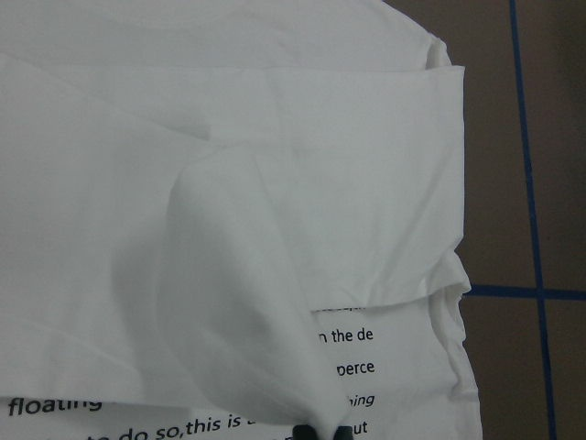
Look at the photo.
Query: Estimate how far from the lens the point at 175,426 is.
Result: Approx. 24.5 centimeters
Query: Please report the distance between the lens and the point at 7,156.
Result: Approx. 23.5 centimeters
Query: Estimate the camera's range to the point at 112,236.
Result: Approx. 25.1 centimeters
Query: Let me know the depth of the point at 103,213.
Result: Approx. 25.1 centimeters
Query: What's the z-distance of the point at 330,396 from the camera?
Result: Approx. 15.8 centimeters
